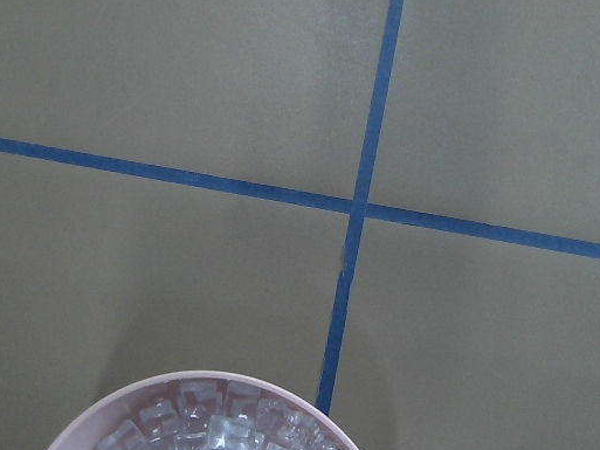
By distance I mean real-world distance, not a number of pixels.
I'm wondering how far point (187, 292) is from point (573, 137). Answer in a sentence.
The 3D distance between point (573, 137) and point (187, 292) comes to 28.9cm.

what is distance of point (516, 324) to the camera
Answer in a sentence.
Seen from the camera, point (516, 324) lies at a depth of 36.9cm.

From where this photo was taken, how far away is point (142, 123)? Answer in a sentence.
Along the camera's viewing axis, point (142, 123) is 39.1cm out.

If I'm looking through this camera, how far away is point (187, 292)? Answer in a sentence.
From where the picture was taken, point (187, 292) is about 37.6cm away.

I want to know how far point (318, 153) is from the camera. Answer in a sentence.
The distance between the lens and point (318, 153) is 38.6cm.

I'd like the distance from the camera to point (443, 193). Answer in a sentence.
Point (443, 193) appears at a camera distance of 38.0cm.

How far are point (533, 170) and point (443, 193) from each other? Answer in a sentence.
The 3D distance between point (533, 170) and point (443, 193) comes to 6.4cm.

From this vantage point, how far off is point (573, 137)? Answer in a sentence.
The distance between the camera and point (573, 137) comes out to 38.3cm.

